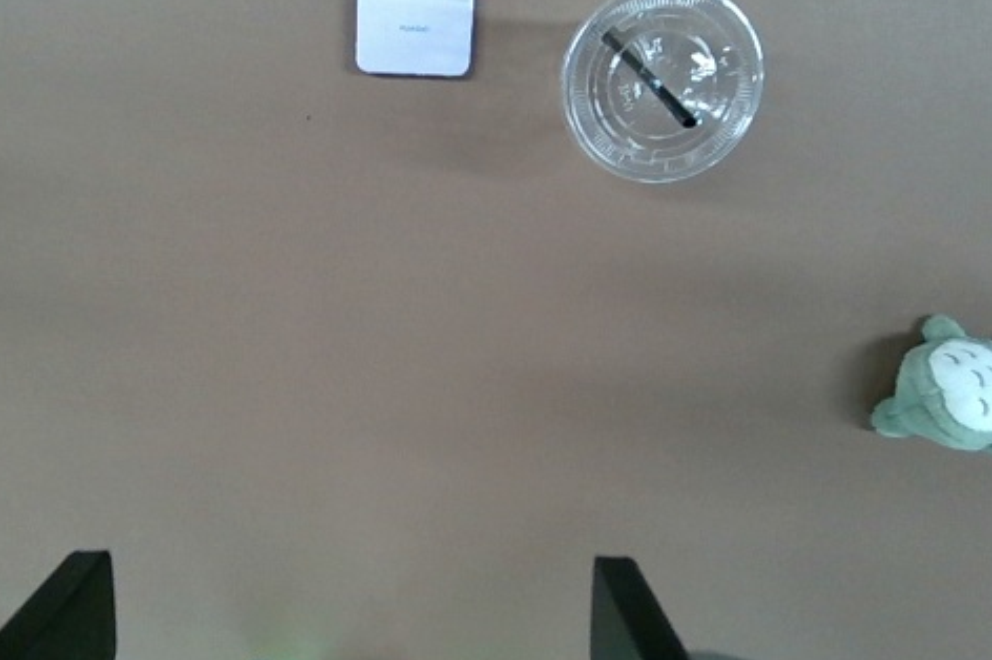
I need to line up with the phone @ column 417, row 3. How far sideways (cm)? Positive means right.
1.6

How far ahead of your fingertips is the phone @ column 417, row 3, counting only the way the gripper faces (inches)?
15.0

